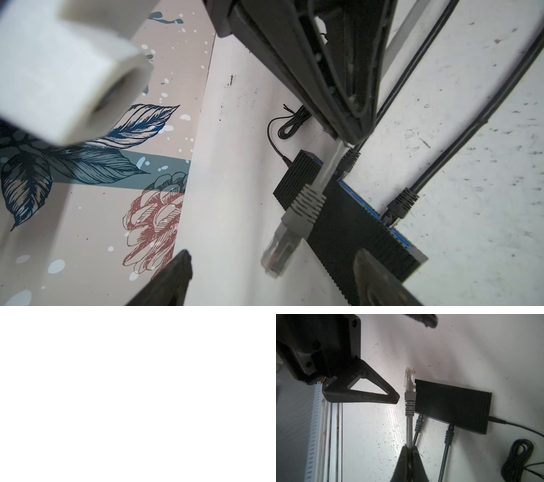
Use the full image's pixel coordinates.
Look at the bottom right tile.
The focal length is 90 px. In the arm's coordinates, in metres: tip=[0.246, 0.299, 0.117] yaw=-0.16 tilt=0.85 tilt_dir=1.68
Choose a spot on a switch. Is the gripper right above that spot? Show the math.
Switch: pixel (452, 404)
Where the gripper would land: (423, 441)
Offset right in the image ≈ 0.060 m
Offset up in the image ≈ 0.059 m
Image right, in the arm's axes = (cos(yaw), sin(yaw)) = (cos(-0.16), sin(-0.16)) = (0.987, -0.159)
Image up, in the arm's axes = (-sin(yaw), cos(yaw)) = (0.159, 0.987)
Move = offset right · image right + offset up · image up = 0.060 · (0.987, -0.159) + 0.059 · (0.159, 0.987) = (0.069, 0.049) m
Goal = tip + move = (0.246, 0.299) + (0.069, 0.049) = (0.315, 0.348) m
Distance to move = √(0.069² + 0.049²) = 0.085 m
Lined up (within 0.02 m)? 0.085 ≥ 0.02, so no
